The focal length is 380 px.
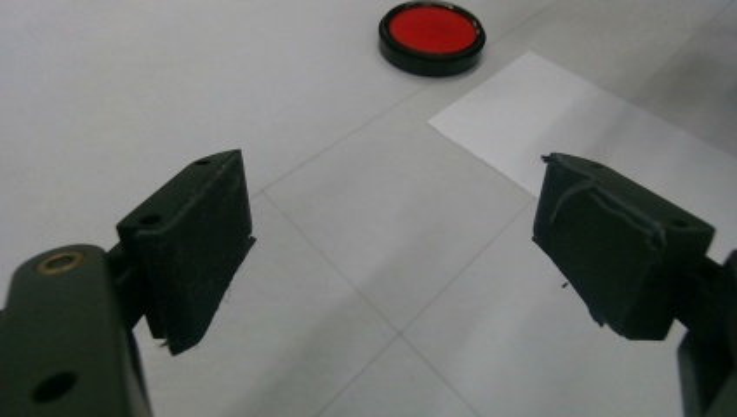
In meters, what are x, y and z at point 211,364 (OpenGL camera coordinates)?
(-0.057, -0.056, -0.136)

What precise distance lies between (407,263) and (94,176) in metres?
0.16

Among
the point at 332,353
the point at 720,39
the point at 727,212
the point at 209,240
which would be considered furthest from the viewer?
the point at 720,39

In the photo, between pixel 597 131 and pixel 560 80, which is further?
pixel 560 80

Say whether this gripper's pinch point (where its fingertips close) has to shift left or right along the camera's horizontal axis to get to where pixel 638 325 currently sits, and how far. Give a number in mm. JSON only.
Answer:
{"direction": "right", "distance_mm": 42}

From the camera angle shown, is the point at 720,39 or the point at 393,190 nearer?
the point at 393,190

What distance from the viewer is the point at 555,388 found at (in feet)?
0.45

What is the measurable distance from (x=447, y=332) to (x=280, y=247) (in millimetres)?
78

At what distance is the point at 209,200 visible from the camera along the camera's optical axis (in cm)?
7.8

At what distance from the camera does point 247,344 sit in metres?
0.14

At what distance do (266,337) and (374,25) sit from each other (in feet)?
0.73

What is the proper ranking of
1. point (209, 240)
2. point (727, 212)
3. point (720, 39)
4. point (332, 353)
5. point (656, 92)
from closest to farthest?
1. point (209, 240)
2. point (332, 353)
3. point (727, 212)
4. point (656, 92)
5. point (720, 39)

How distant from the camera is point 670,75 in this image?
243mm

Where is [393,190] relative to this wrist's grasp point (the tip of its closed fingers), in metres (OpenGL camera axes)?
(0.008, 0.004, -0.077)

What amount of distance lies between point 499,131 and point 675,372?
13.2cm

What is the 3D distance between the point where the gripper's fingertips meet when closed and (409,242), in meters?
0.07

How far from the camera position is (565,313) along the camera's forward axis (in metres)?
0.15

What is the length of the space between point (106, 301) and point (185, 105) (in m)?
0.19

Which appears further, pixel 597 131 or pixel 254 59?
pixel 254 59

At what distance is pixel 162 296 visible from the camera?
67mm

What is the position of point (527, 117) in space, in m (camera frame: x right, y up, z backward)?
(0.091, 0.053, -0.216)

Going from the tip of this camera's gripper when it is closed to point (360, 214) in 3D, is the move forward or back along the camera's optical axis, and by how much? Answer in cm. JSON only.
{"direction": "forward", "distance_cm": 6.8}

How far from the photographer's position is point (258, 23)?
263mm

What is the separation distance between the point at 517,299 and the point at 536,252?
2.5 centimetres

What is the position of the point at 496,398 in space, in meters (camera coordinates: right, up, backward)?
(0.045, -0.067, -0.133)

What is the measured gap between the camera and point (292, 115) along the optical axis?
0.21 metres

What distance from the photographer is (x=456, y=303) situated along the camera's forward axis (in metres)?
0.15
